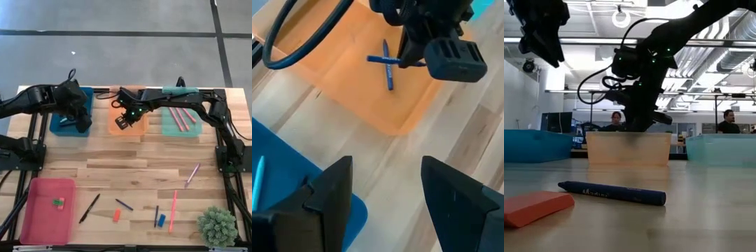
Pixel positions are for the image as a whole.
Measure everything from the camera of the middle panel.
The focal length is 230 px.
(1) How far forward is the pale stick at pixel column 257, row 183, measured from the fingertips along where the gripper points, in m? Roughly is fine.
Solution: 0.16 meters.
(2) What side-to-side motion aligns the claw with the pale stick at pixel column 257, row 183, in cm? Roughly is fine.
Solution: Left by 16 centimeters.
